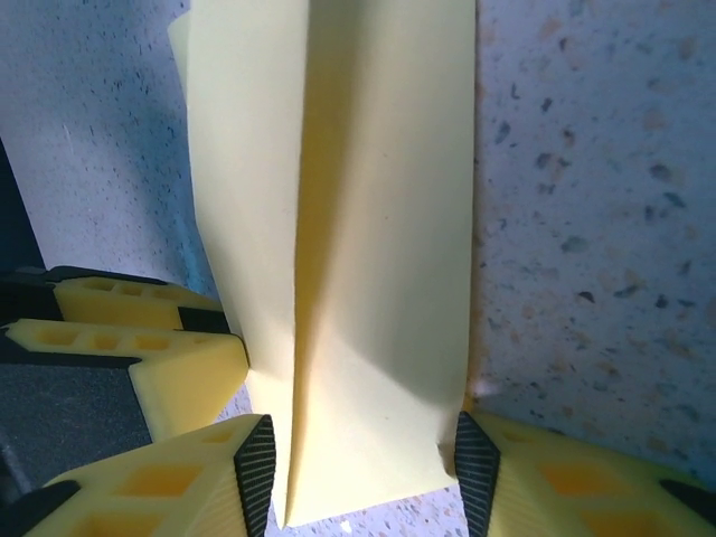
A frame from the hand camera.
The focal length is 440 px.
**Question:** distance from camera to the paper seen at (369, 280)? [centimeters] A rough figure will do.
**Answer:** Around 10 cm.

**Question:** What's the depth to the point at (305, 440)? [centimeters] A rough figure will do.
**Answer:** Close to 14 cm.

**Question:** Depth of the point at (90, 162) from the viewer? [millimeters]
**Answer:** 253 mm.

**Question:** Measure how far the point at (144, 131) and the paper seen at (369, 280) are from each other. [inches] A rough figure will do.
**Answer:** Roughly 5 in.

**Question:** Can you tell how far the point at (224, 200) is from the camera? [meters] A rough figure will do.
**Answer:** Roughly 0.12 m from the viewpoint.

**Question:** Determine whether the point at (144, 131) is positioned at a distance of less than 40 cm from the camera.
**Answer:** Yes

